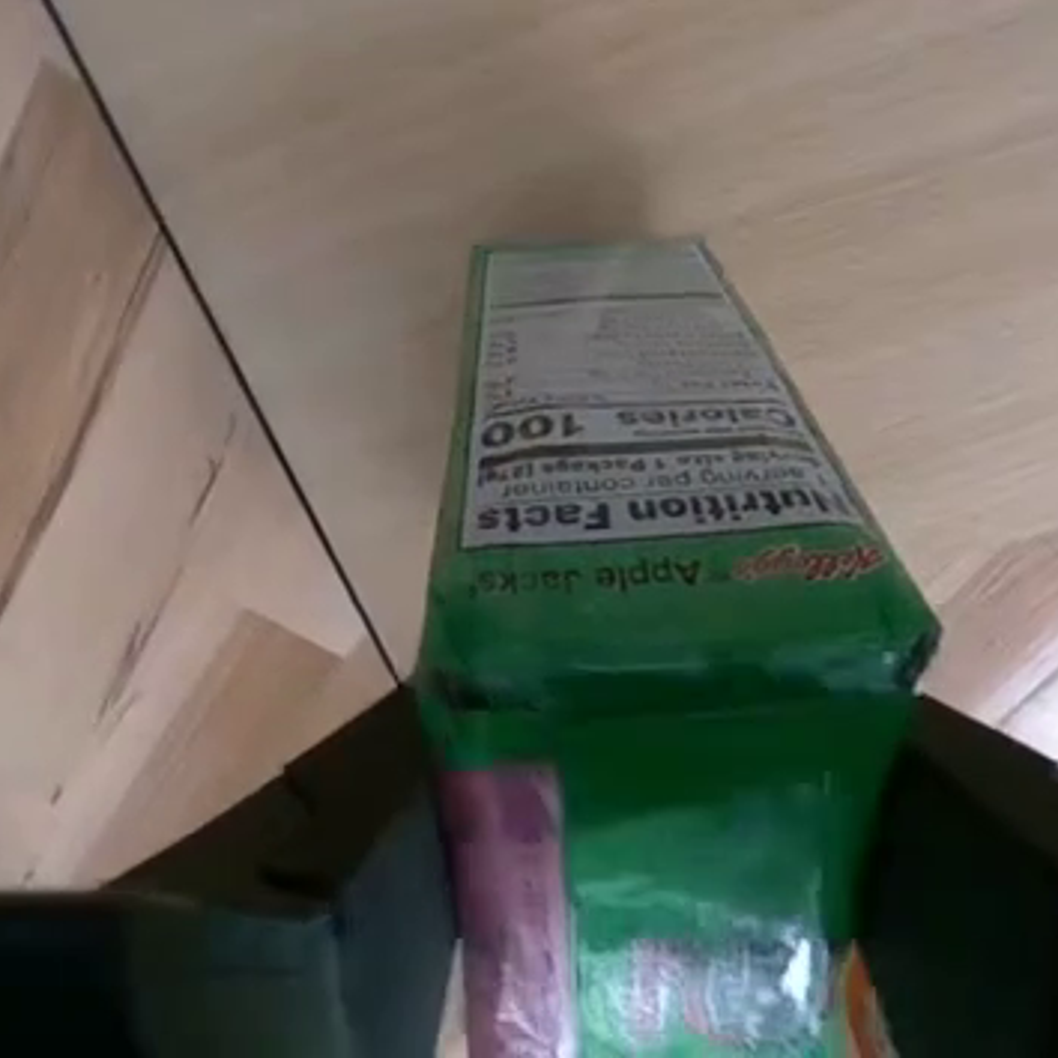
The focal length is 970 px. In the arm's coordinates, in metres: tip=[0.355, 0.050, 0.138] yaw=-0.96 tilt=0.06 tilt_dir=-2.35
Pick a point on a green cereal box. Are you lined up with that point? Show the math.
Green cereal box: at (664, 554)
Where the gripper would land: (655, 686)
Gap right in the image ≈ -0.002 m
Gap up in the image ≈ 0.026 m
Image right, in the arm's axes = (cos(yaw), sin(yaw)) = (cos(-0.96), sin(-0.96)) = (0.574, -0.819)
Image up, in the arm's axes = (-sin(yaw), cos(yaw)) = (0.819, 0.574)
Move = gap right × image right + gap up × image up = -0.002 × (0.574, -0.819) + 0.026 × (0.819, 0.574) = (0.020, 0.017) m
Goal = tip + move = (0.355, 0.050) + (0.020, 0.017) = (0.375, 0.067) m
Distance to move = √(0.020² + 0.017²) = 0.026 m
Lined up (within 0.02 m)? 0.026 ≥ 0.02, so no
